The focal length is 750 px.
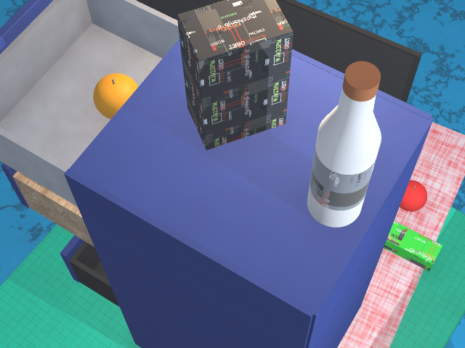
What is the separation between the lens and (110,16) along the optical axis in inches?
42.61

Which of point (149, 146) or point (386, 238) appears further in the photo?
point (386, 238)

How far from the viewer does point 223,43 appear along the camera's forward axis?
737 millimetres

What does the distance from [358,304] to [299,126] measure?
1.860 feet

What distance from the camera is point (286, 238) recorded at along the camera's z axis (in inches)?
31.96

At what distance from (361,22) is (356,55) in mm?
1699

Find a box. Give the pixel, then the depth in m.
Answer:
[235, 68], 0.757 m

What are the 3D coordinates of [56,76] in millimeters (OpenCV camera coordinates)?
(-252, -140, 1079)

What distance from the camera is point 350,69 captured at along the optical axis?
2.084ft

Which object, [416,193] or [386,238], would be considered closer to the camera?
[386,238]

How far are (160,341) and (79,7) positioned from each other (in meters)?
0.56

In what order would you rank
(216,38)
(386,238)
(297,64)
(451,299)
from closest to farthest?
1. (216,38)
2. (297,64)
3. (386,238)
4. (451,299)

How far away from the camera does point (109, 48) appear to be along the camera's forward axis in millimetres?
1103

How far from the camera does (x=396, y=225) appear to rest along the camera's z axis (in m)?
1.48

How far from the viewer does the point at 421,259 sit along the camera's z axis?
57.18 inches

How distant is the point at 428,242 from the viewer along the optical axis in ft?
4.80

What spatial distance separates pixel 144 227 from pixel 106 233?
0.12 meters

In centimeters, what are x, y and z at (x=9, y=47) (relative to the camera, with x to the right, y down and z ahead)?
(-29.3, -16.6, 98.9)
